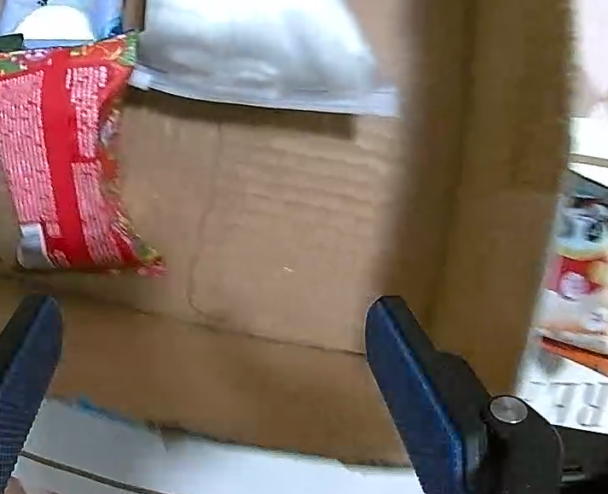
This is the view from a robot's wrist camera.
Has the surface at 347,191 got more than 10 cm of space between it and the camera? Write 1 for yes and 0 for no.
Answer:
1
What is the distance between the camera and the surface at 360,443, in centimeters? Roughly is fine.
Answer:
16
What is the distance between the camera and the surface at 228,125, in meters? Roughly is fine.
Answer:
0.25
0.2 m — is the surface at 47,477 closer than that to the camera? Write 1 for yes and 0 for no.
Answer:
0
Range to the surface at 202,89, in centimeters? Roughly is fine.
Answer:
22
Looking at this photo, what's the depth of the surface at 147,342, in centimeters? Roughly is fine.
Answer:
22
